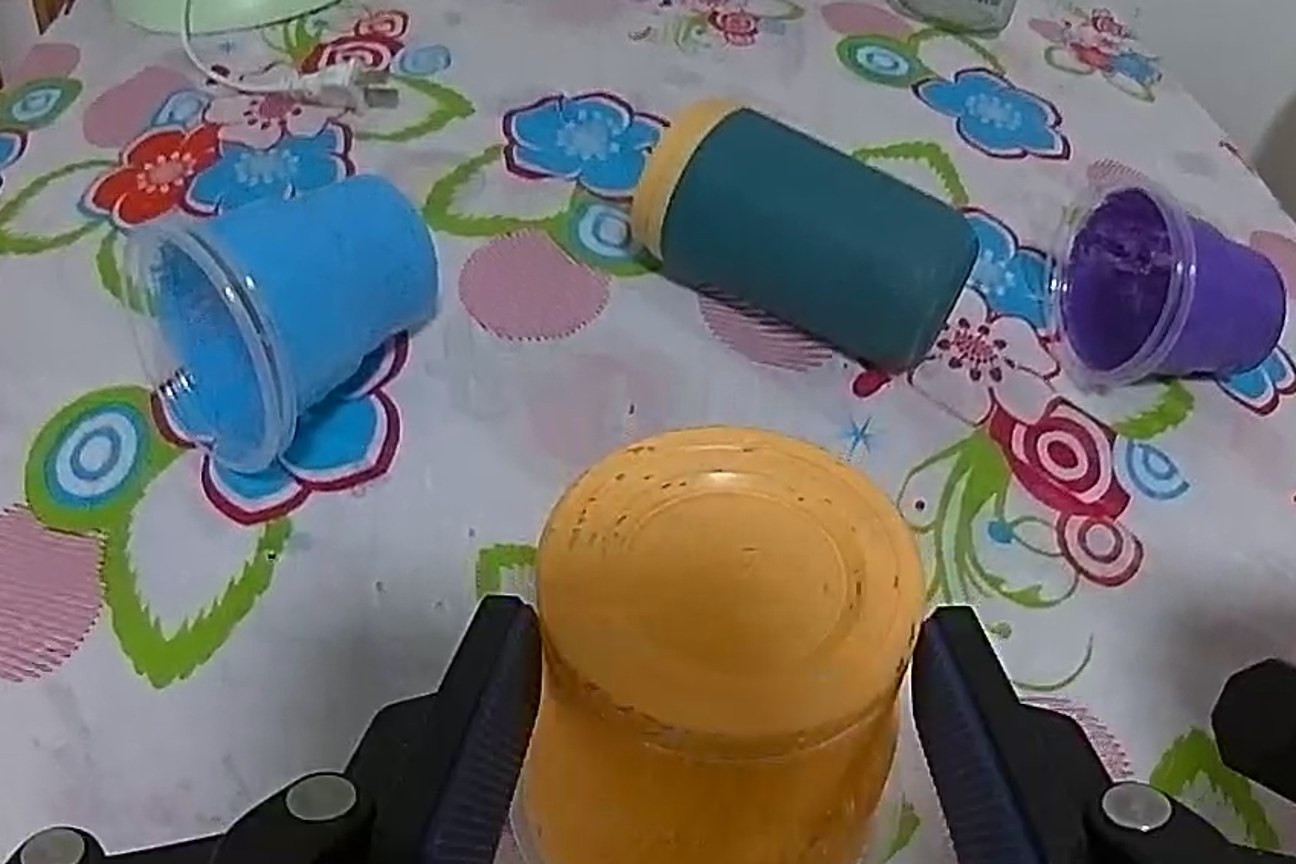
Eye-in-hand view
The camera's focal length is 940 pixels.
From the camera's view, which side of the blue cup at [283, 312] should I push, right or left, to slide it toward the teal cup at [802, 243]?
left
If you stuck a marker halfway between the blue cup at [283, 312] and the teal cup at [802, 243], which side of the marker would the blue cup at [283, 312] be on, left or right?
left
First claim: the orange cup at [718, 686] is closer to the camera than the teal cup at [802, 243]. Second claim: the teal cup at [802, 243] is closer to the camera than the orange cup at [718, 686]. Which should be rejected, the first claim or the second claim?
the second claim
